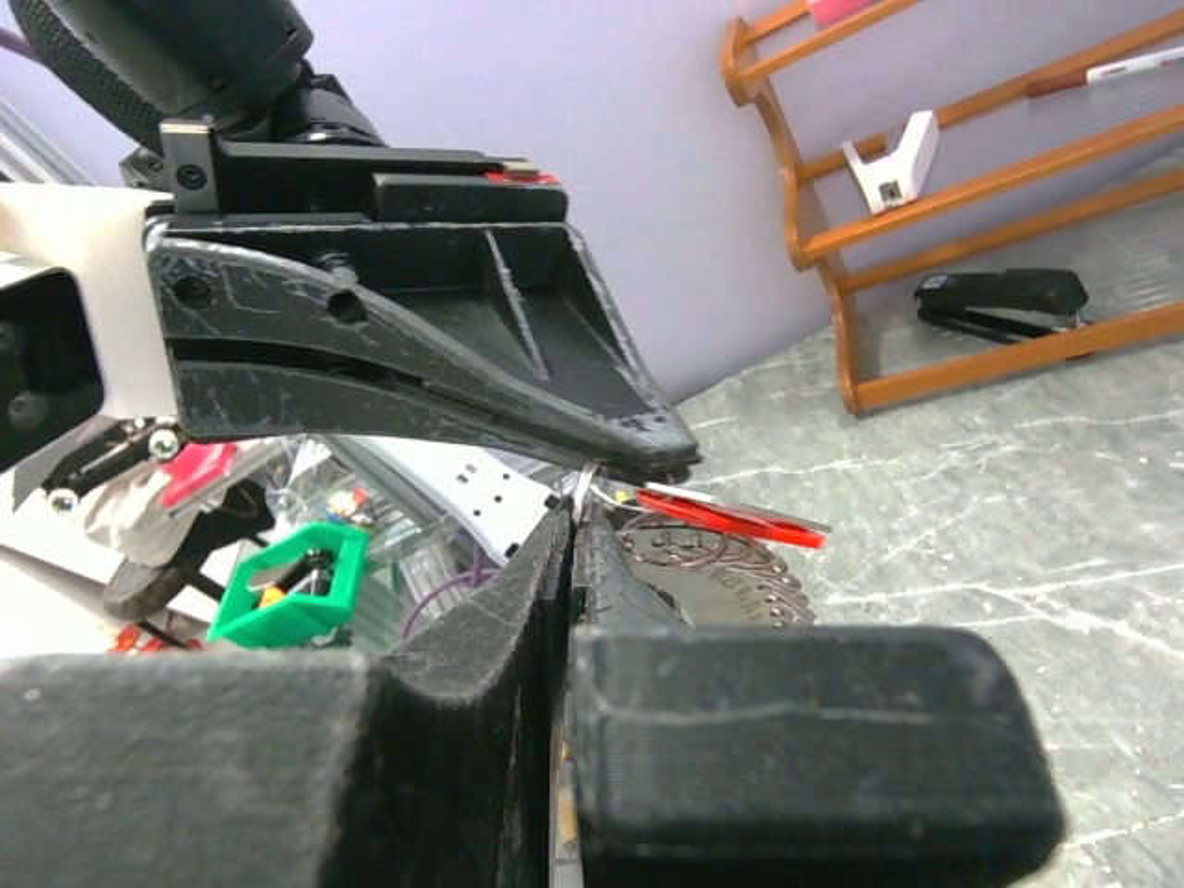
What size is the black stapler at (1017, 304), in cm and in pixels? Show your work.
Real span ≈ 14.8 cm
Opposite edges: (917, 312), (1087, 300)
Apparent span = √((1087 - 917)² + (312 - 300)²) = 170 px
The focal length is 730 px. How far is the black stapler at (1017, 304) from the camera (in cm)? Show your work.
Depth = focal length × real span / apparent span = 730 × 14.8 / 170 = 63.6 cm
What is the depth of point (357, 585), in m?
0.869
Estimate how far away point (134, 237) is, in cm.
16.7
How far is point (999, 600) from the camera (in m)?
0.485
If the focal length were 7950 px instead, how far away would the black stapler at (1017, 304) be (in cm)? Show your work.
Depth = focal length × real span / apparent span = 7950 × 14.8 / 170 = 692.1 cm
